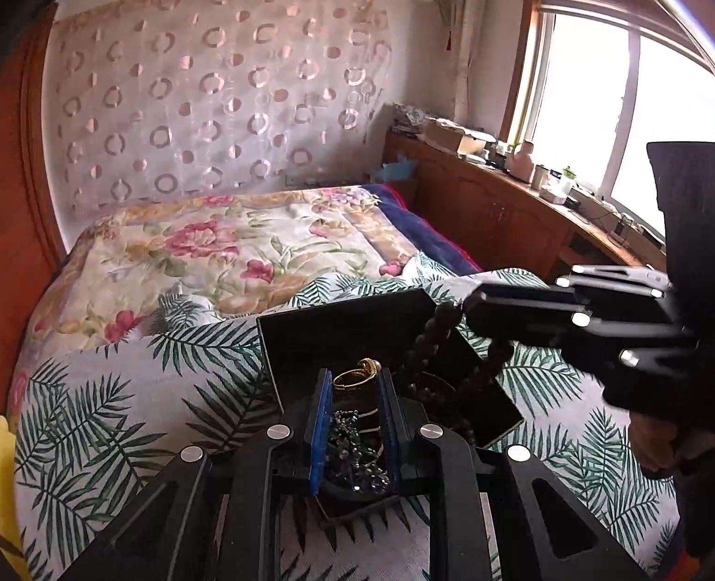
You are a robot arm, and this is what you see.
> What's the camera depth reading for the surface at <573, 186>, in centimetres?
Roughly 118.9 cm from the viewpoint.
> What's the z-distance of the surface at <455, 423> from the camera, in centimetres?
I'd say 16.8 cm.
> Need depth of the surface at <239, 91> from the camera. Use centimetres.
Approximately 133.0 cm.
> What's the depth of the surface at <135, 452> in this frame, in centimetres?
12.7 cm or so.
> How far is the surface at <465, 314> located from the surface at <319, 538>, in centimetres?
Straight line: 14.8 cm.
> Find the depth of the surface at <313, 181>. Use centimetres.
The camera is 194.6 cm from the surface at <313, 181>.
